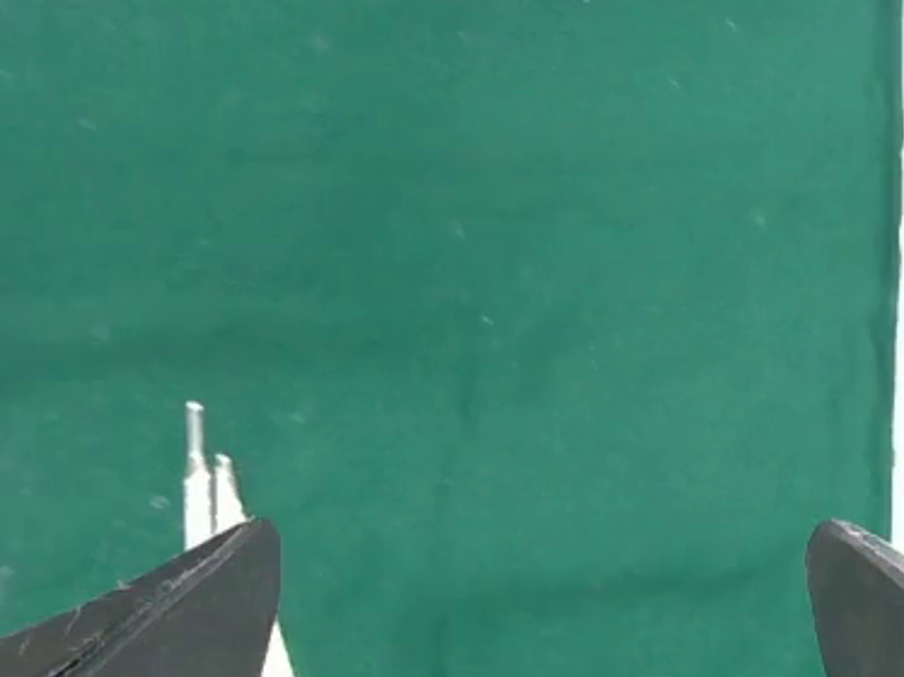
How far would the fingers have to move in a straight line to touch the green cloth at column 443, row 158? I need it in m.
0.291m
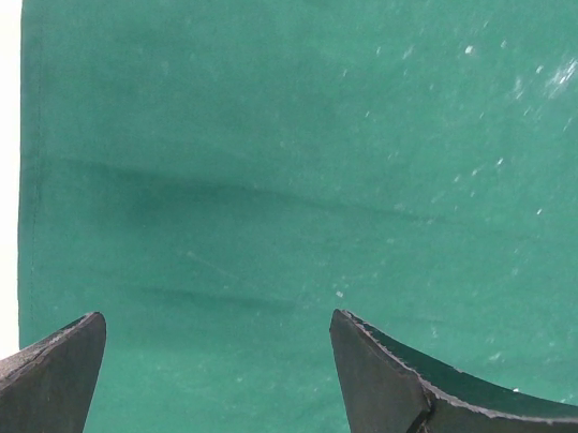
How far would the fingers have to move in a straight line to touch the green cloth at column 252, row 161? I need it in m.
0.081m
